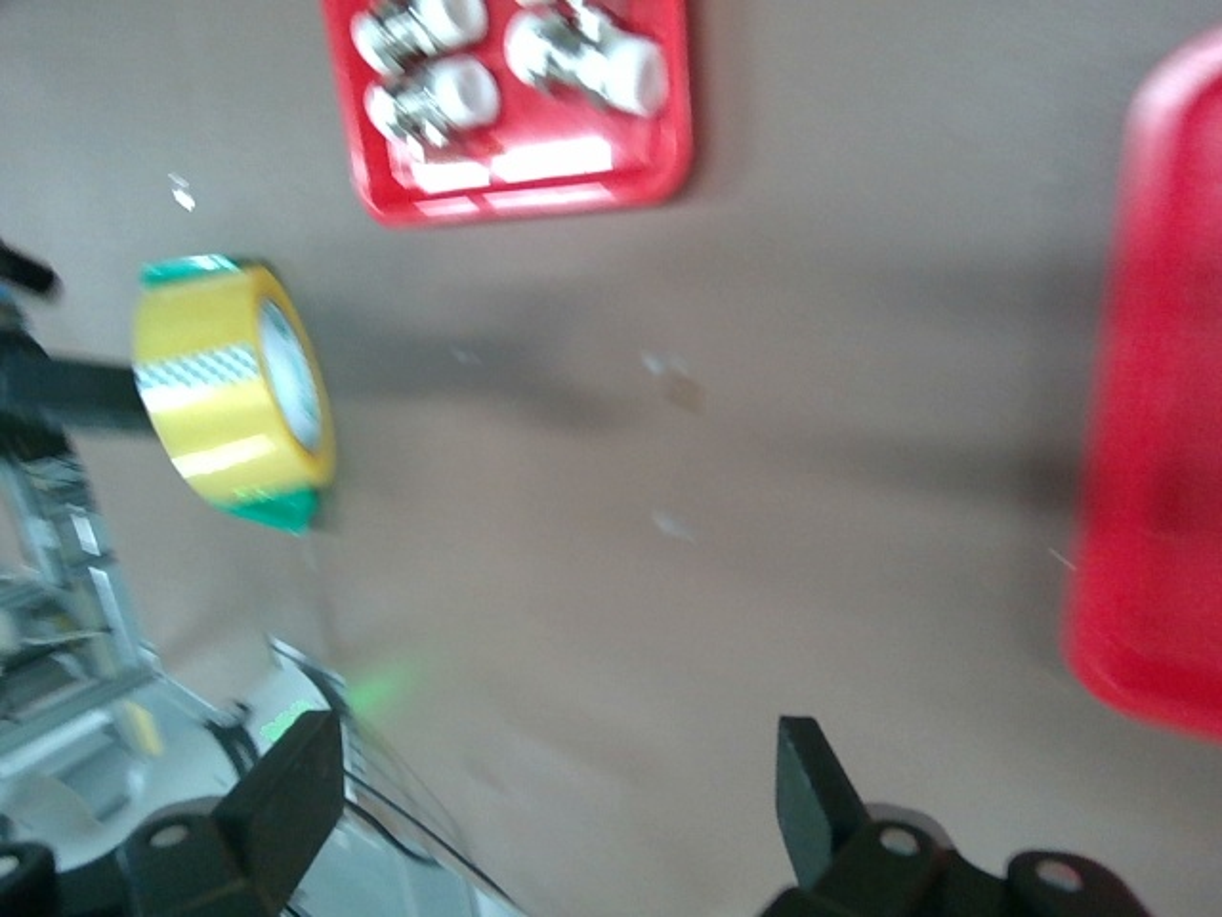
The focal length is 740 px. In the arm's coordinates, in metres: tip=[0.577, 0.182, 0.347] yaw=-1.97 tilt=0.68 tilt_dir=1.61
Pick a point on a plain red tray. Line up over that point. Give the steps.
Plain red tray: at (1148, 583)
Spot straight below the gripper: (948, 376)
Offset right in the picture ≈ 0.118 m
Offset up in the picture ≈ -0.097 m
Picture right, in the arm's axes = (cos(yaw), sin(yaw)) = (cos(-1.97), sin(-1.97)) = (-0.389, -0.921)
Picture up, in the arm's axes = (-sin(yaw), cos(yaw)) = (0.921, -0.389)
Move = offset right × picture right + offset up × picture up = 0.118 × (-0.389, -0.921) + (-0.097) × (0.921, -0.389) = (-0.135, -0.071) m
New position = tip + move = (0.577, 0.182) + (-0.135, -0.071) = (0.442, 0.111) m
Distance to move = √((-0.135)² + (-0.071)²) = 0.153 m
Lined up already (within 0.02 m)? 0.153 ≥ 0.02, so no
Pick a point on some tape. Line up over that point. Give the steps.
Tape: at (226, 367)
Spot straight below the gripper: (948, 376)
Offset right in the picture ≈ -0.305 m
Offset up in the picture ≈ 0.019 m
Picture right, in the arm's axes = (cos(yaw), sin(yaw)) = (cos(-1.97), sin(-1.97)) = (-0.389, -0.921)
Picture up, in the arm's axes = (-sin(yaw), cos(yaw)) = (0.921, -0.389)
Move = offset right × picture right + offset up × picture up = -0.305 × (-0.389, -0.921) + 0.019 × (0.921, -0.389) = (0.136, 0.274) m
New position = tip + move = (0.577, 0.182) + (0.136, 0.274) = (0.713, 0.456) m
Distance to move = √(0.136² + 0.274²) = 0.306 m
Lined up already (within 0.02 m)? 0.306 ≥ 0.02, so no
